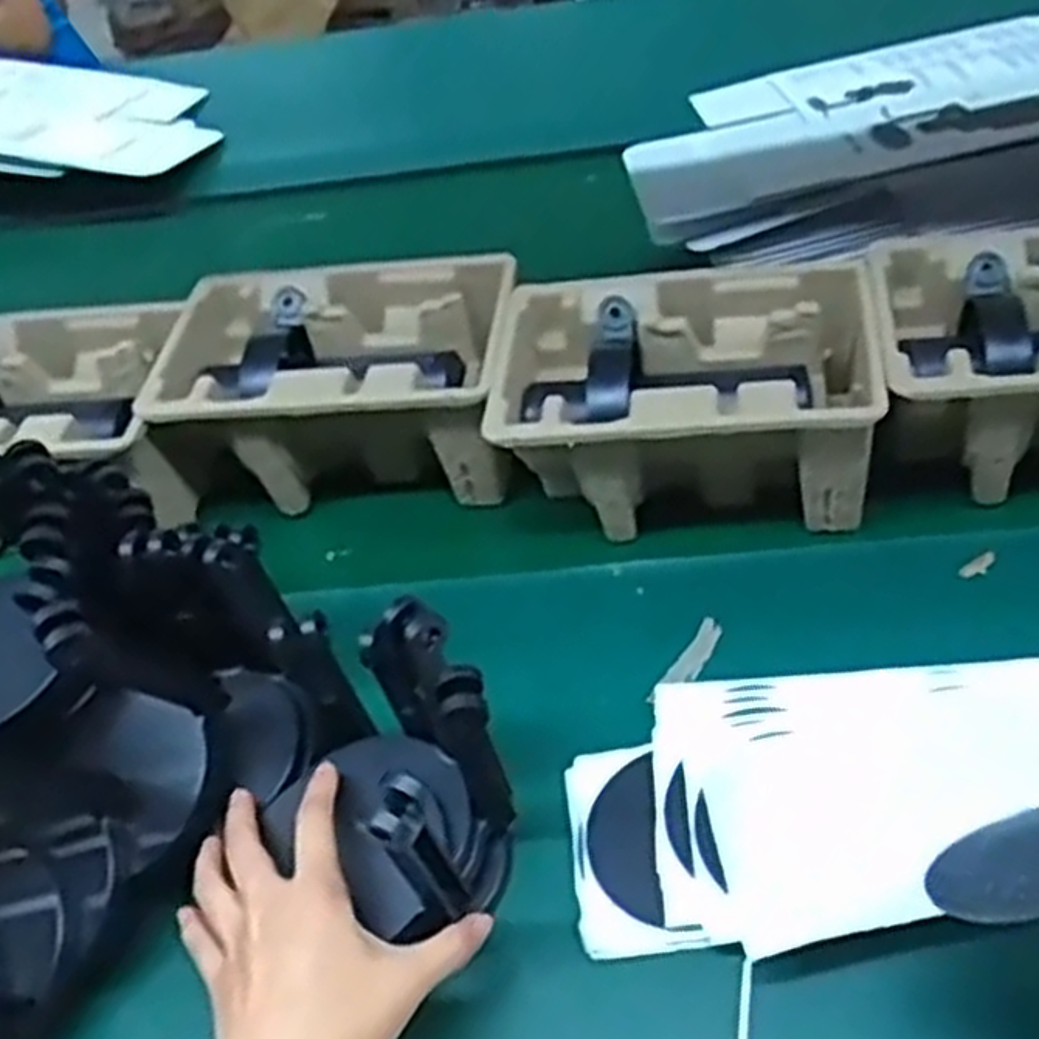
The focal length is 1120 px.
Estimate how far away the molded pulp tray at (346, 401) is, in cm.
74.5
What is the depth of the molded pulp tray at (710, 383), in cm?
68.5
